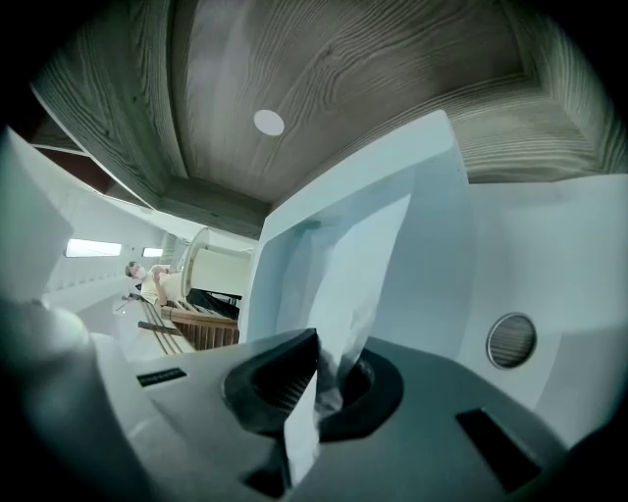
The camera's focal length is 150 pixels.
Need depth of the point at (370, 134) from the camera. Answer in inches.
6.1
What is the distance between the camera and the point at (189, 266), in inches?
29.5
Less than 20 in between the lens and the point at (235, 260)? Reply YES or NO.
NO.
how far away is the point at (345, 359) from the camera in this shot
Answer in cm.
8.2
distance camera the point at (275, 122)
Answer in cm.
16.9
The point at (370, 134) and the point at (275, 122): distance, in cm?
13.7
